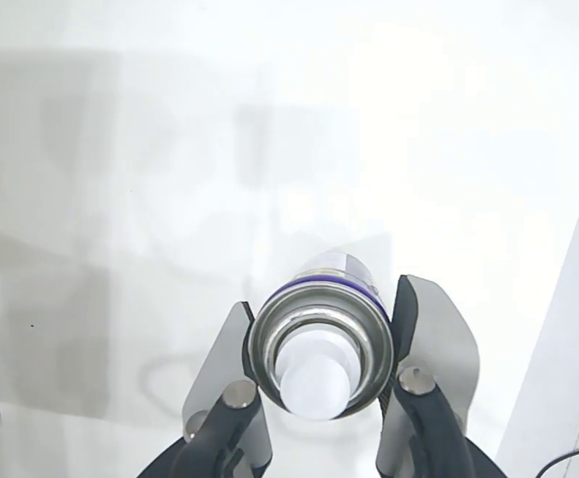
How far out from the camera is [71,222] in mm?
233

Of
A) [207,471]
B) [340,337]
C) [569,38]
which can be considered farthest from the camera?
[569,38]

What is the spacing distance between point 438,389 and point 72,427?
27.5 centimetres

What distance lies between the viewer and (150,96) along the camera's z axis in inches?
8.51

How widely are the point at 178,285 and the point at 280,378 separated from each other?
15.2 cm

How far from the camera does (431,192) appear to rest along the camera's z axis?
19.2 cm

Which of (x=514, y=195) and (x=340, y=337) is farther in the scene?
(x=514, y=195)

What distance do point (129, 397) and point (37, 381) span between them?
67 mm

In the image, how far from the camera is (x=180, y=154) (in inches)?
8.51

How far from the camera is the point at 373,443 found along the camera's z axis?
0.690 feet

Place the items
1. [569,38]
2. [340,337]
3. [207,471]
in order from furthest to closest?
[569,38]
[340,337]
[207,471]

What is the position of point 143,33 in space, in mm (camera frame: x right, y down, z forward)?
(-79, -109, 213)

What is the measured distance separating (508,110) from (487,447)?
204mm

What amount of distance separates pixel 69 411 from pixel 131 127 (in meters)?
0.20

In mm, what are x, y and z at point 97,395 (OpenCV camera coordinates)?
(-131, 108, 244)

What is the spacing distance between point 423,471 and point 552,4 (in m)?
0.23

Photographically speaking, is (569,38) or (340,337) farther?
(569,38)

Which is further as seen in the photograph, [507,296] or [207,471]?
[507,296]

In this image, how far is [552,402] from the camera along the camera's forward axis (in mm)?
695

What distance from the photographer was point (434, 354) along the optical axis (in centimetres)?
8.7

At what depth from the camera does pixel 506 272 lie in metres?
0.19

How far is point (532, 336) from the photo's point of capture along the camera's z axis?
187mm

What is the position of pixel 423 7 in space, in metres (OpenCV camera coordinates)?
(0.067, -0.118, 0.186)
